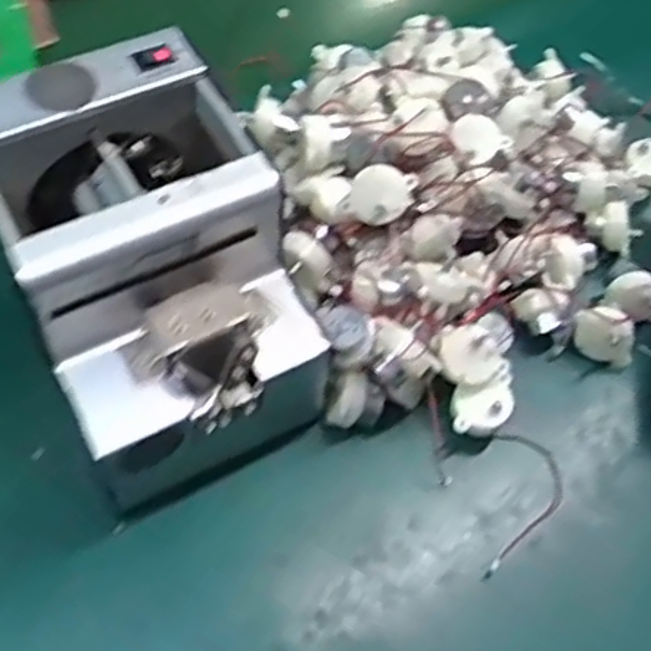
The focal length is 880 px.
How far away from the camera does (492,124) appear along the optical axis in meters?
0.529

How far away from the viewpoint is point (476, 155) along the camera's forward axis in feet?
1.762

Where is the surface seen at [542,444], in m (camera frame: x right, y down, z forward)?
(0.124, 0.068, 0.506)

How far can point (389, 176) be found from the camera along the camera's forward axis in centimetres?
47.7

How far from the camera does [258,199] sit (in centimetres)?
40.0

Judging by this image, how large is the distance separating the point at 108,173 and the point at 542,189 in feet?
0.876

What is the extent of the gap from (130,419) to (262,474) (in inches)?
4.04

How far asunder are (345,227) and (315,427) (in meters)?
0.114

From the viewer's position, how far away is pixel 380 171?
0.476 m

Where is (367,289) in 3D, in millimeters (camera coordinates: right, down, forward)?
(23, -20, 487)

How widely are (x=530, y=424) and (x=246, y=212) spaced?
0.716 ft

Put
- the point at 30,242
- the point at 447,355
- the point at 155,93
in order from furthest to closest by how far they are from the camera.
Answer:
the point at 447,355 > the point at 155,93 > the point at 30,242

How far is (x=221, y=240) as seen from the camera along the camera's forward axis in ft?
1.340

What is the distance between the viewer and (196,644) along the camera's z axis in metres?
0.483

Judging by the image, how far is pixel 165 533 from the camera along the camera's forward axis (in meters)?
0.480

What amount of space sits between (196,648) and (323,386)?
15.7 centimetres

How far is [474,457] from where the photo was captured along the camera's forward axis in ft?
1.632

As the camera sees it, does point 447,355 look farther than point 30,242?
Yes

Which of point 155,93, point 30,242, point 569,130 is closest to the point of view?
point 30,242

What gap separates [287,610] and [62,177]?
262 millimetres

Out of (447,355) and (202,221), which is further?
(447,355)

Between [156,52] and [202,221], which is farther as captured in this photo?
[156,52]

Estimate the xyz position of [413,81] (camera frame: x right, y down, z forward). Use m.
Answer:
(0.054, -0.150, 0.533)
